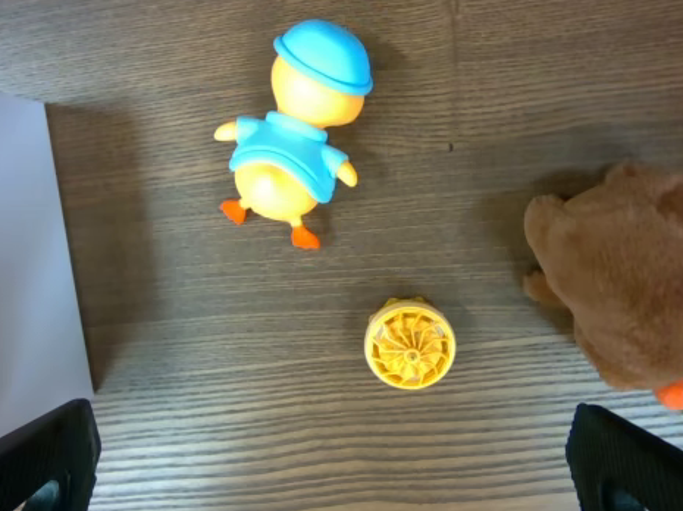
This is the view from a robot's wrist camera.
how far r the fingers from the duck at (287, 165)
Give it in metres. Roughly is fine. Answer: 0.16
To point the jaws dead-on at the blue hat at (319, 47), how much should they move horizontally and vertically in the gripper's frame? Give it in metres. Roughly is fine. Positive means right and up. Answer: -0.01, 0.06
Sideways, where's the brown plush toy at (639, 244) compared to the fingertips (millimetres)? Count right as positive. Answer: 128
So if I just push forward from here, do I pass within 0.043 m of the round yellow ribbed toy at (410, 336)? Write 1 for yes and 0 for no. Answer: 0
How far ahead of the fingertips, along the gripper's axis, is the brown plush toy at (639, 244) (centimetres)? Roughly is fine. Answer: 11
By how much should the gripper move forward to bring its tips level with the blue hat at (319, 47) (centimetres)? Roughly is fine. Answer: 18
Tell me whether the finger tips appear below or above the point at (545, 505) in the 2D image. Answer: above
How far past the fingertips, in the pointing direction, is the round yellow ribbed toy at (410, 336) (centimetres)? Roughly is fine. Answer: 15
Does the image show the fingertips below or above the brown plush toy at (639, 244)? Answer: below
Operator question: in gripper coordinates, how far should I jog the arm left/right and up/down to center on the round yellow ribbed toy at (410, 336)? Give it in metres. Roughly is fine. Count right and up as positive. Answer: 0.04, -0.08
